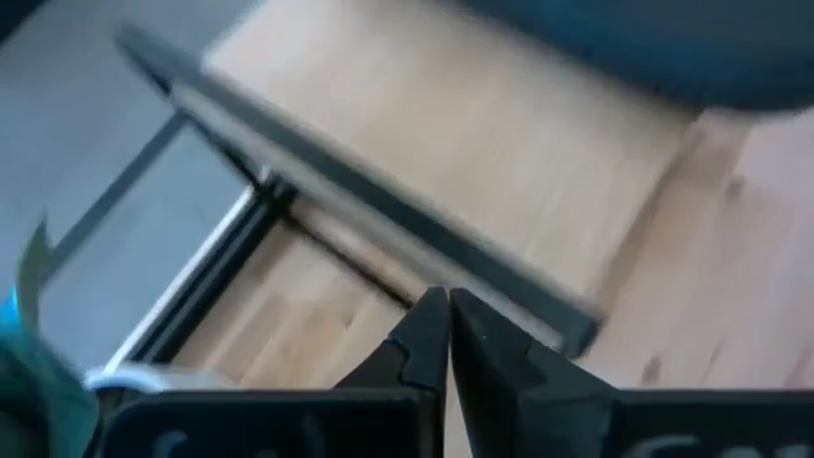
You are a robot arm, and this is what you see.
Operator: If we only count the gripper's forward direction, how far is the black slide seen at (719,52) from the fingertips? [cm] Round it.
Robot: 5
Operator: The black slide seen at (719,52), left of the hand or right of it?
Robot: right
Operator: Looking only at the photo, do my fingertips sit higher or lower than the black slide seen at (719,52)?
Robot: lower
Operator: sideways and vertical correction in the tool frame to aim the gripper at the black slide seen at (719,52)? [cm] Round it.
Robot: right by 9, then up by 7
